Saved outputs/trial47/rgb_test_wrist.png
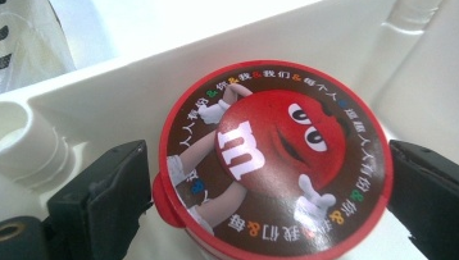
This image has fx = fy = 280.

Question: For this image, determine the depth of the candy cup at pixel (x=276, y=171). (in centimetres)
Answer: About 7.0 cm

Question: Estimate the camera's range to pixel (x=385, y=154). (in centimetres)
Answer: About 7.4 cm

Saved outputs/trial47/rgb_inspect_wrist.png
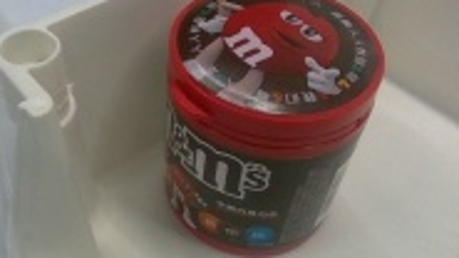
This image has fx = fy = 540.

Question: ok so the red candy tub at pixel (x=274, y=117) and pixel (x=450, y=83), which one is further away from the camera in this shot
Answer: Pixel (x=450, y=83)

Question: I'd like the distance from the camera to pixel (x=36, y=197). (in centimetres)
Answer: About 14.5 cm

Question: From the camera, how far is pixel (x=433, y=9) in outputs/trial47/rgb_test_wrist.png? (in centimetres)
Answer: About 12.7 cm

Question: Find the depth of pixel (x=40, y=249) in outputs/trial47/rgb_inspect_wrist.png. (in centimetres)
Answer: About 15.6 cm

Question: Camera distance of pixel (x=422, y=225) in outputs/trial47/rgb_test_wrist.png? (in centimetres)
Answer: About 7.0 cm

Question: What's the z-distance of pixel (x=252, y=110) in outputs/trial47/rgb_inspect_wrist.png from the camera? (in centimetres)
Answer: About 14.6 cm

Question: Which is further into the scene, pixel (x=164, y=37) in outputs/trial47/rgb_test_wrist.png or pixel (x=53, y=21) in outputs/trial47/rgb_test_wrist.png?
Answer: Pixel (x=164, y=37) in outputs/trial47/rgb_test_wrist.png

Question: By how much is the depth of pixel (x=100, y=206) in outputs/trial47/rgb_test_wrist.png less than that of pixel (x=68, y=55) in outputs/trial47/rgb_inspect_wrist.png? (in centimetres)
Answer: 9.9 cm

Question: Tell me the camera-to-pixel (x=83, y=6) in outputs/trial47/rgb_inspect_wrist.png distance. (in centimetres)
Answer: About 15.8 cm

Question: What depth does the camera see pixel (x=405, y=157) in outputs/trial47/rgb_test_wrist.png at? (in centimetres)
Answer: About 7.7 cm

